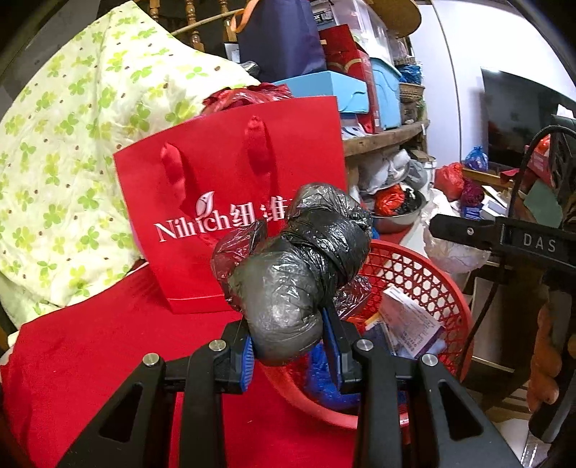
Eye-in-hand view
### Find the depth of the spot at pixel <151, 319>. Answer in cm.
39.1 cm.

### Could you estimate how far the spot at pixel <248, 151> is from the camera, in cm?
25.2 cm.

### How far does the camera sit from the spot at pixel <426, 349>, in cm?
18.0 cm.

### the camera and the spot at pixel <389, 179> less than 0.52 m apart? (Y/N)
N.

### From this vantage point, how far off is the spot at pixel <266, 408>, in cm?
22.9 cm.

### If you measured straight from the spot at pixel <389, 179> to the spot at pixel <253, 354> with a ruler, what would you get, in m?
1.185 m.

